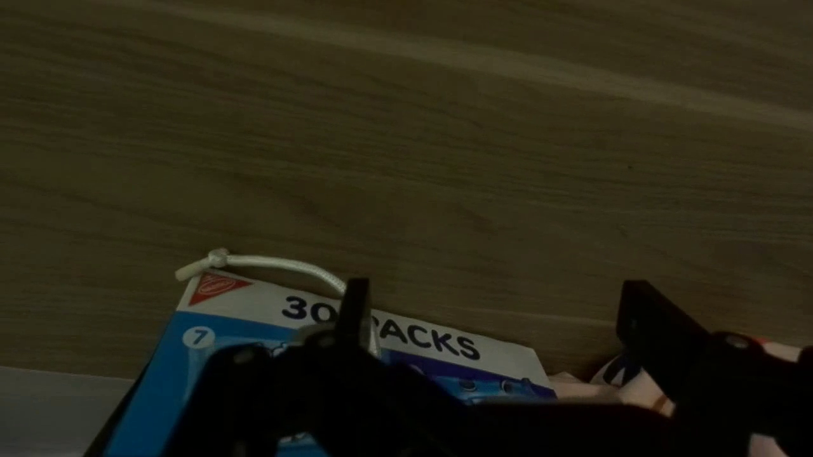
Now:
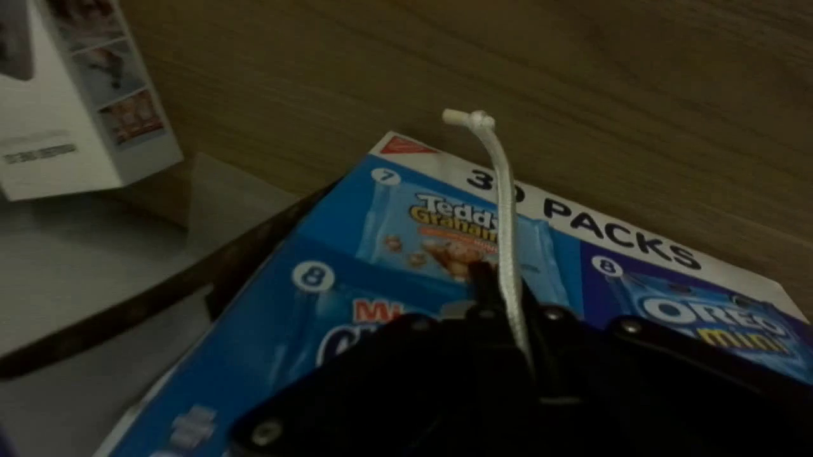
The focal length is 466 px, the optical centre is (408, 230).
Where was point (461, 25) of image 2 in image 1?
[180, 214]
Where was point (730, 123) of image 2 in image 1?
[435, 248]
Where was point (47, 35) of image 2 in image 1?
out of view
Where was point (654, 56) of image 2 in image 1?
[359, 213]
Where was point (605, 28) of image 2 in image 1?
[311, 200]
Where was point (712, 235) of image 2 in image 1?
[453, 320]
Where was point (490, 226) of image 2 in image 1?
hidden
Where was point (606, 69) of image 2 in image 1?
[324, 228]
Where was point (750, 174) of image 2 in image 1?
[462, 277]
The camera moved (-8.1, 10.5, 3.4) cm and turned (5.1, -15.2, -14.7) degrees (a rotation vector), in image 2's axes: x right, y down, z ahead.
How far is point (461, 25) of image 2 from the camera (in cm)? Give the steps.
In image 1: (180, 214)
Lens distortion: small
Without the rotation = (180, 214) rotated by (-5.1, 15.2, 14.7) degrees = (323, 217)
Parallax in y = 217 - 25 = 192 px
Pixels from centre = 217 - 230 = -13 px
Depth = (focal length * move down - pixels from centre * move ahead) / parallax = (466 * 10.5 - (-13) * 3.4) / 192 = (4893 - (-44.2)) / 192 = 4937.2 / 192 = 25.7 cm
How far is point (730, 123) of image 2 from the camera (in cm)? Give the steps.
In image 1: (435, 248)
Lens distortion: small
Without the rotation = (435, 248) rotated by (-5.1, 15.2, 14.7) degrees = (552, 315)
Parallax in y = 315 - 123 = 192 px
Pixels from centre = 315 - 230 = 85 px
Depth = (focal length * move down - pixels from centre * move ahead) / parallax = (466 * 10.5 - 85 * 3.4) / 192 = (4893 - 289) / 192 = 4604 / 192 = 24.0 cm
